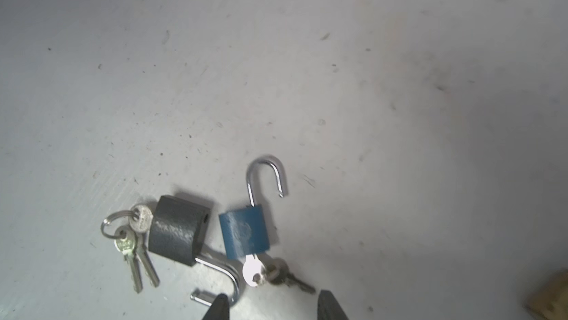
Q: Claim one: the key near (141, 250) sits left of the padlock near (241, 223). Claim two: the key near (141, 250) sits right of the padlock near (241, 223). Which claim is true, the first claim or the second claim?
Options: the first claim | the second claim
A: the first claim
Q: Which horizontal direction in the image must a gripper holding the key near (141, 250) go to deliver it to the padlock near (241, 223), right or left?
Options: right | left
A: right
